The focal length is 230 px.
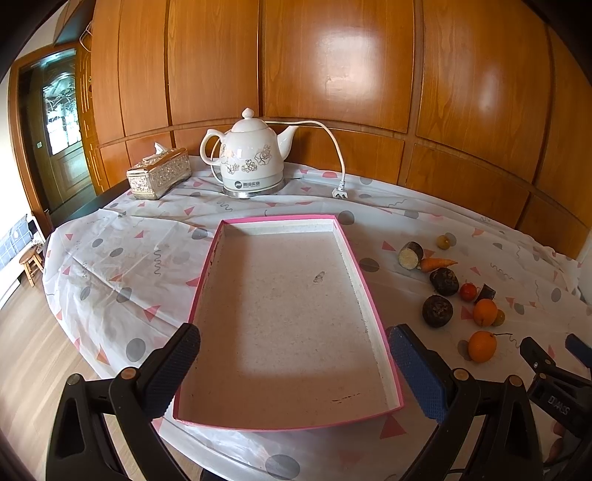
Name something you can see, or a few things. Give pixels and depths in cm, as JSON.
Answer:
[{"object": "pink tray", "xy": [374, 318], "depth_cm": 20.5}]

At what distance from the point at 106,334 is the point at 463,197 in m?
0.72

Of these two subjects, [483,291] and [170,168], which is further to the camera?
[170,168]

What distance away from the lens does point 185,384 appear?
15.5cm

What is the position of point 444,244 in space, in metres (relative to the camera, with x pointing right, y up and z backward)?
(0.263, 0.022, -0.335)

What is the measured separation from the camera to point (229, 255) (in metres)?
0.31

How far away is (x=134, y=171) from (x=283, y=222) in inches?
17.15

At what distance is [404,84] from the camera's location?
0.33 m

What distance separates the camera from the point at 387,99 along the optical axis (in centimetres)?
36.8

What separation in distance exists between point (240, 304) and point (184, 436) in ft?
0.52

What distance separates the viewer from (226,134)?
0.42m

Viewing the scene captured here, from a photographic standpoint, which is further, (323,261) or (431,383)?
(323,261)

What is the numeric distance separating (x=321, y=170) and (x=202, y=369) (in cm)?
49.0

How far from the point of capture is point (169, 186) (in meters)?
0.52

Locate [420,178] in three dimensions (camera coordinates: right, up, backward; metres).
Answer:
(0.294, 0.184, -0.446)

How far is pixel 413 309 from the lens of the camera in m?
0.24

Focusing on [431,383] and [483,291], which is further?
[483,291]

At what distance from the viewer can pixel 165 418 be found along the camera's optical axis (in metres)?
0.15
